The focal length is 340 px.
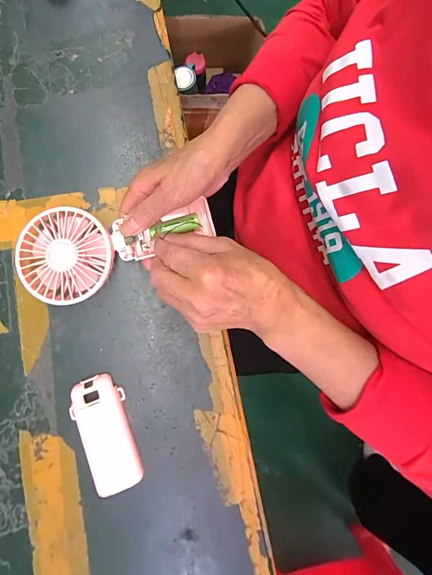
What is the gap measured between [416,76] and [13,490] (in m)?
0.452

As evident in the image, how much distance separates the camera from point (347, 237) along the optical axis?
0.832ft

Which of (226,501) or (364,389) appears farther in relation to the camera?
(226,501)

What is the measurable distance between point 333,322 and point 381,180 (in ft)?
0.403

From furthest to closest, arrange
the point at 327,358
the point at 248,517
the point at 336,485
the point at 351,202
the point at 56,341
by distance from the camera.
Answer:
1. the point at 336,485
2. the point at 248,517
3. the point at 56,341
4. the point at 327,358
5. the point at 351,202

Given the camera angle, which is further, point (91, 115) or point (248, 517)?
point (248, 517)

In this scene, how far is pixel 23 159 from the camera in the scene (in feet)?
1.034

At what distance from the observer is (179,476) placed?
1.181 ft

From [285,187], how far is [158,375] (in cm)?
23.0

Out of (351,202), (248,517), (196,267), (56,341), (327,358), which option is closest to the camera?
(351,202)

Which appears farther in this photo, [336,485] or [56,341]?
[336,485]

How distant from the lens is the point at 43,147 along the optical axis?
12.51 inches

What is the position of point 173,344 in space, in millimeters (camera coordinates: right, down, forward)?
(-48, 47, 356)

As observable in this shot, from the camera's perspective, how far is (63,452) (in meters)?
0.343

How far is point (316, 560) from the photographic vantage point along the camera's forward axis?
104.7 cm

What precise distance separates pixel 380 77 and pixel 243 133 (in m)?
0.108

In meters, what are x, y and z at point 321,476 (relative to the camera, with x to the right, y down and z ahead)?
(0.245, 0.451, 1.123)

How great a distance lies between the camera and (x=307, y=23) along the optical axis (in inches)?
11.53

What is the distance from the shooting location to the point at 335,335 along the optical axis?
0.994ft

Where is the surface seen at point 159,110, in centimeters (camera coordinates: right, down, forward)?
(-6.3, -20.1, 33.7)

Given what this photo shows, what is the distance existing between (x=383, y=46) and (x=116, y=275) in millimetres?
288

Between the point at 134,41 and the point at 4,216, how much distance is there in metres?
0.248

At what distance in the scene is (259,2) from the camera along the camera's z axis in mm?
1080
